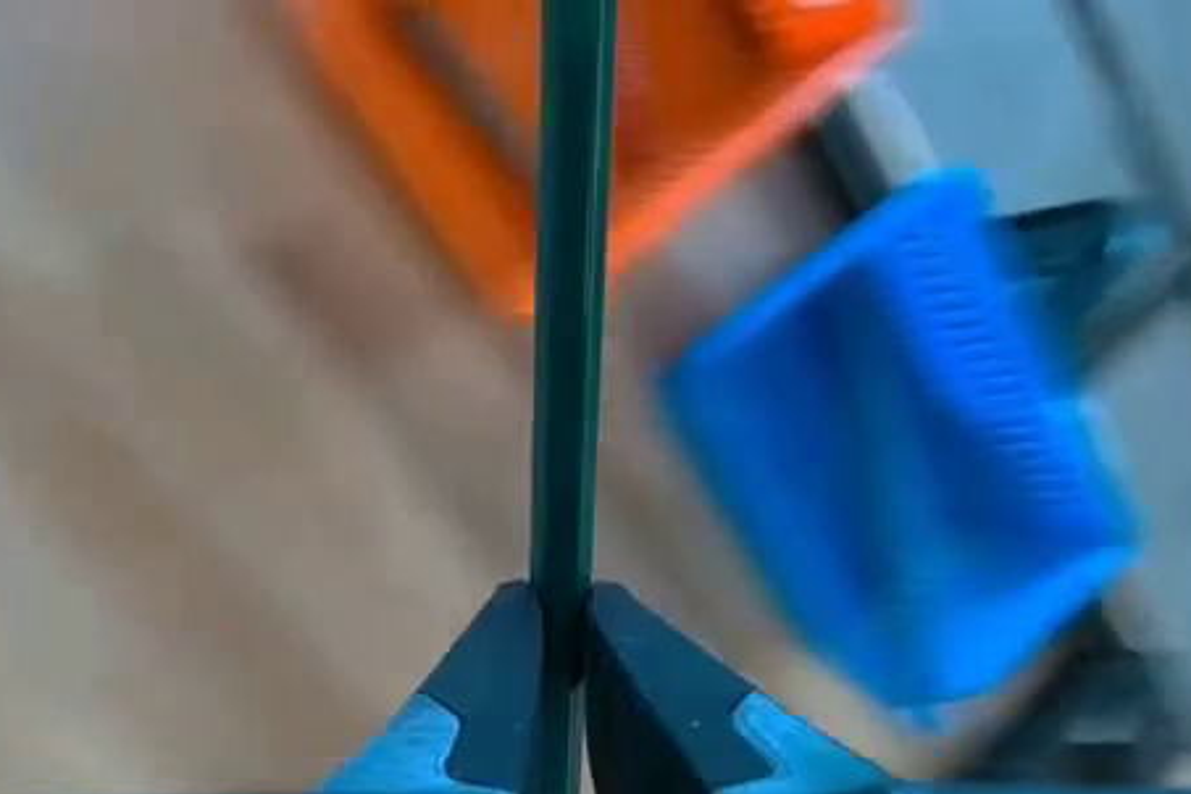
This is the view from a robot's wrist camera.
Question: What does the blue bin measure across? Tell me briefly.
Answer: The blue bin is roughly 12.2 cm across.

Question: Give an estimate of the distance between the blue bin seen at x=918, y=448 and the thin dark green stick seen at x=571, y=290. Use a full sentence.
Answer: The actual distance between the blue bin and the thin dark green stick is close to 28.8 cm.

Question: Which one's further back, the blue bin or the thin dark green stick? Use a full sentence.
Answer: Comparing the thin dark green stick and the blue bin, the more distant object is the blue bin.

